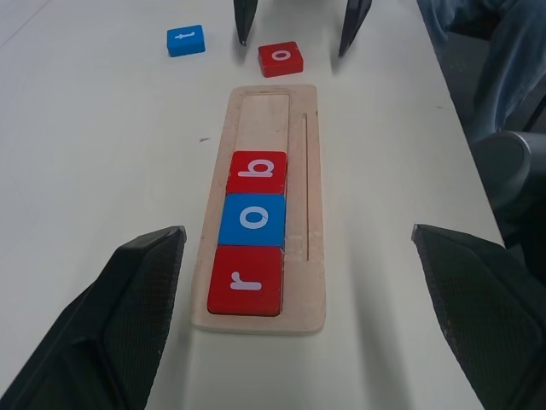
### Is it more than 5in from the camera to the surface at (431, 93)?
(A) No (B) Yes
(B)

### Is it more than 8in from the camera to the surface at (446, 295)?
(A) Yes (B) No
(B)

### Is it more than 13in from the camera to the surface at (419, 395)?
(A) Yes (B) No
(B)

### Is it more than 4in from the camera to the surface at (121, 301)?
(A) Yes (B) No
(B)

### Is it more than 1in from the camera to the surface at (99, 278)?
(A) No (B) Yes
(B)

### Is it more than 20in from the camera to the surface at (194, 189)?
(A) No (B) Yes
(A)

